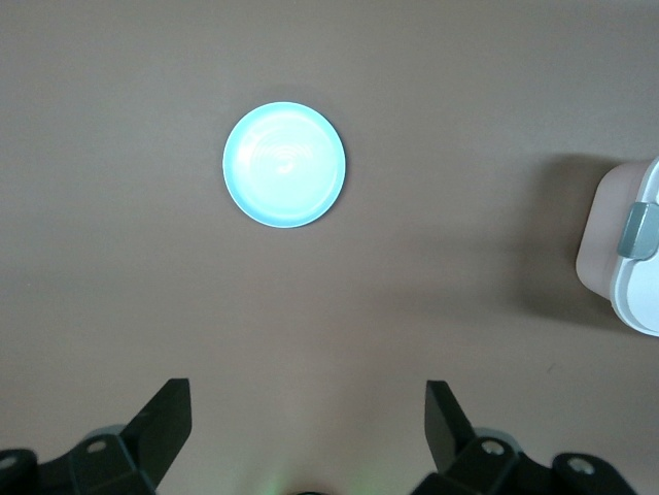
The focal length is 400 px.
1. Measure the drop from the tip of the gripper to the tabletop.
Approximately 0.473 m
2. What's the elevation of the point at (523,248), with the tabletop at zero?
Approximately 0.000 m
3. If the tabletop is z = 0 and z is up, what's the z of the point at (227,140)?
Approximately 0.019 m
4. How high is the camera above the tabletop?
Approximately 0.623 m
